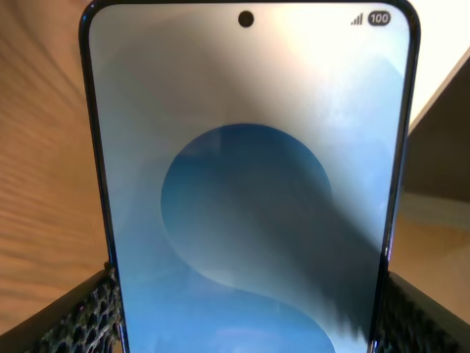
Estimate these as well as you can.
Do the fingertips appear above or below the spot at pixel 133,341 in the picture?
above

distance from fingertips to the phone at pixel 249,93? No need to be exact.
6 centimeters

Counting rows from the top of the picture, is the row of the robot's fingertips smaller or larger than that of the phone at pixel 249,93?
larger

